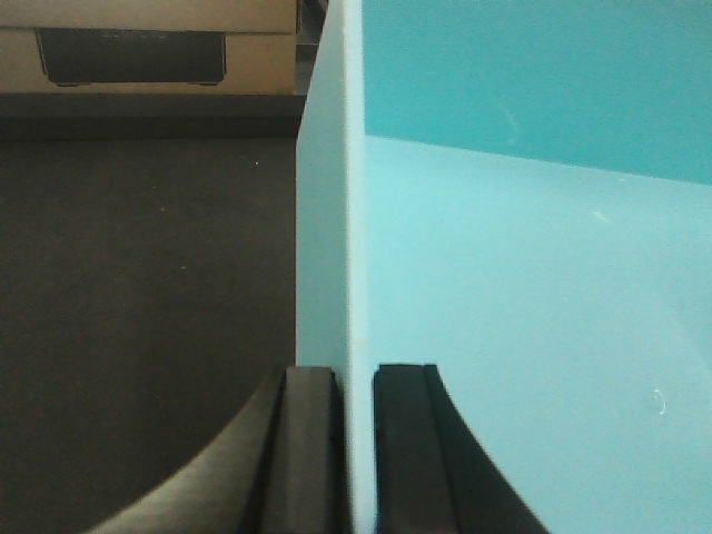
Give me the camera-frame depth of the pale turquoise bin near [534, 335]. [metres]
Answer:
0.227 metres
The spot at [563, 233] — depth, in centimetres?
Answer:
24.7 centimetres
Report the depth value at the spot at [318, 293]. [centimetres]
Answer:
15.7 centimetres
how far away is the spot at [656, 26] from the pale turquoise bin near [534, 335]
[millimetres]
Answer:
133 millimetres
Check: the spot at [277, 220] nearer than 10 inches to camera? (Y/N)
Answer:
N
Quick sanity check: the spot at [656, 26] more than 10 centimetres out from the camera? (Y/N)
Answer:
Y
